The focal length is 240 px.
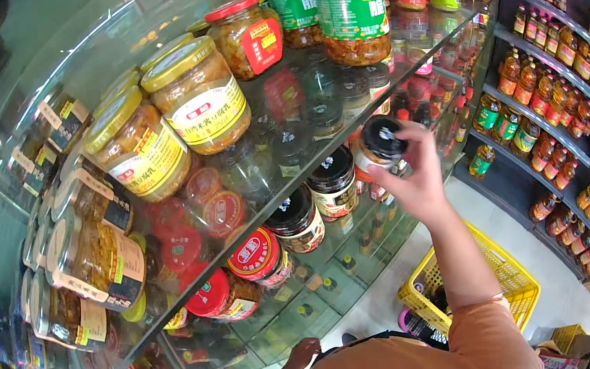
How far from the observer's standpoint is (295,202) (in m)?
0.265

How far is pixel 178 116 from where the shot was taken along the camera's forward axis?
16.0 cm

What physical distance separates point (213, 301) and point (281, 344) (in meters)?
0.808

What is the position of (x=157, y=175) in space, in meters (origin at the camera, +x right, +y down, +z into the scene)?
(-0.110, -0.009, 0.165)

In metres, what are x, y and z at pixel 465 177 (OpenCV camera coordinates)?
(1.421, -0.087, 1.590)

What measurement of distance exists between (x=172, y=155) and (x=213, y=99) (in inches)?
2.26

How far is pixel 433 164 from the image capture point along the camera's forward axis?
257 millimetres

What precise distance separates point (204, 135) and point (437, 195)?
0.278 metres

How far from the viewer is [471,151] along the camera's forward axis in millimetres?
1418

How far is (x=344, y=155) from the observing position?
11.16 inches

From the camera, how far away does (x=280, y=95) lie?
0.290 metres

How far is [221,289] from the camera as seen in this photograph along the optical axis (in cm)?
23.4

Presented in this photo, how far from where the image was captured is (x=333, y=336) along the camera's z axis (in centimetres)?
134.5

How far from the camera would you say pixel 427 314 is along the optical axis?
29.40 inches

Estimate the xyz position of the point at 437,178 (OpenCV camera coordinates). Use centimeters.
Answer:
(18.3, -1.1, 26.2)
